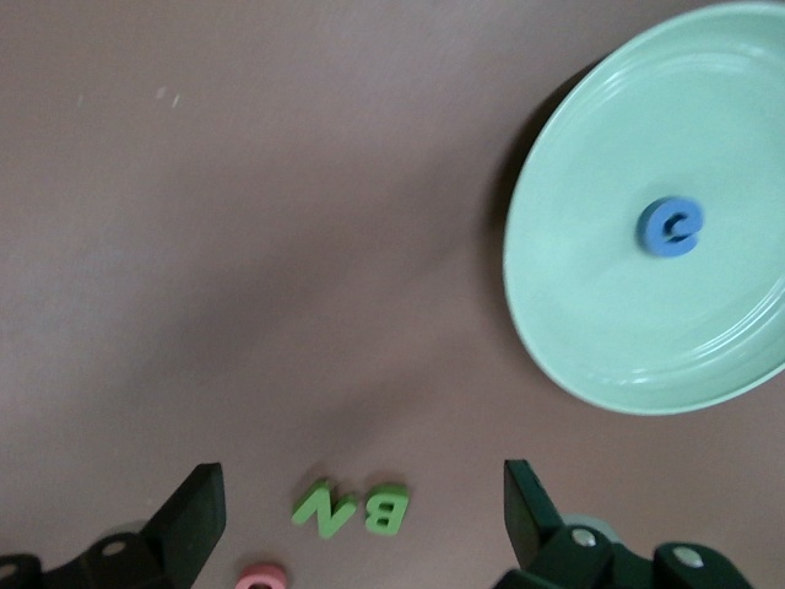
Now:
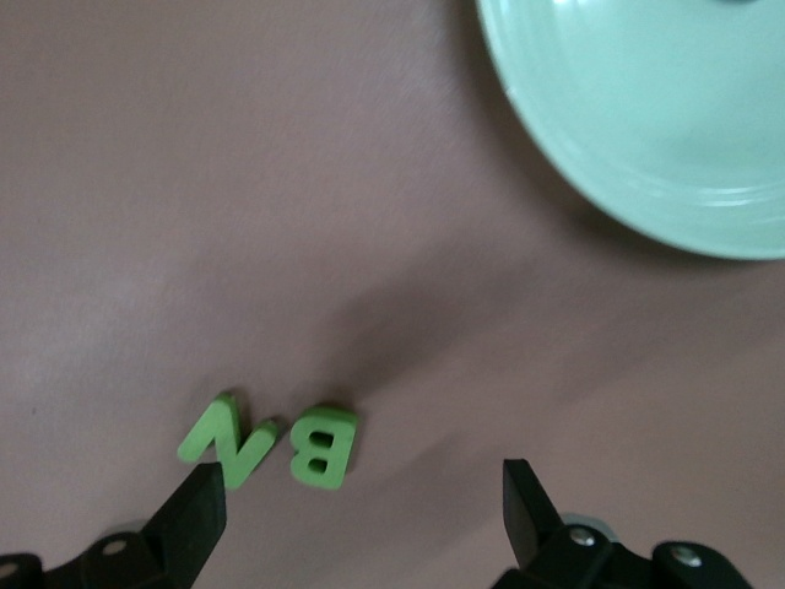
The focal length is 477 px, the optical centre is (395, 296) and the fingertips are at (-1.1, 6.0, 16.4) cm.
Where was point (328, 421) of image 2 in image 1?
[390, 496]
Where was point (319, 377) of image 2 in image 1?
[381, 467]
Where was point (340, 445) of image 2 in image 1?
[398, 510]
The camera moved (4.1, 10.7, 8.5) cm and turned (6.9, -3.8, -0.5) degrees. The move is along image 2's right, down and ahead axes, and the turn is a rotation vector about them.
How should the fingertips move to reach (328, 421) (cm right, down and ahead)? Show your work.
Same point in image 1: (390, 496)
Lens distortion: small
With the camera's turn undone = (390, 496) rotated by (-6.9, 3.8, 0.5) degrees = (420, 568)
Parallax in y = 568 - 421 = 147 px
Pixels from centre = 568 - 296 = 272 px
Depth = (focal length · move down - pixels from centre · move ahead) / parallax = (477 · 10.7 - 272 · 8.5) / 147 = (5103.9 - 2312) / 147 = 2791.9 / 147 = 19.0 cm
Right of the camera = (x - centre x) · depth / focal length = (328 - 395) · 19.0 / 477 = -2.7 cm
Down from the camera = (y - centre y) · depth / focal length = (421 - 296) · 19.0 / 477 = 5.0 cm
Offset = (right, down, depth) - fingertips = (-2.7, 5.0, 19.0) - (-1.1, 6.0, 16.4) = (-1.6, -1.0, 2.6) cm
Between the fingers? no
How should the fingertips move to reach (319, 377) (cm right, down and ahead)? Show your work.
Same point in image 1: (381, 467)
Lens distortion: small
With the camera's turn undone = (381, 467) rotated by (-6.9, 3.8, 0.5) degrees = (411, 535)
Parallax in y = 535 - 377 = 158 px
Pixels from centre = 535 - 296 = 239 px
Depth = (focal length · move down - pixels from centre · move ahead) / parallax = (477 · 10.7 - 239 · 8.5) / 158 = (5103.9 - 2031.5) / 158 = 3072.4 / 158 = 19.4 cm
Right of the camera = (x - centre x) · depth / focal length = (319 - 395) · 19.4 / 477 = -3.1 cm
Down from the camera = (y - centre y) · depth / focal length = (377 - 296) · 19.4 / 477 = 3.3 cm
Offset = (right, down, depth) - fingertips = (-3.1, 3.3, 19.4) - (-1.1, 6.0, 16.4) = (-2.0, -2.7, 3.0) cm
Between the fingers? no
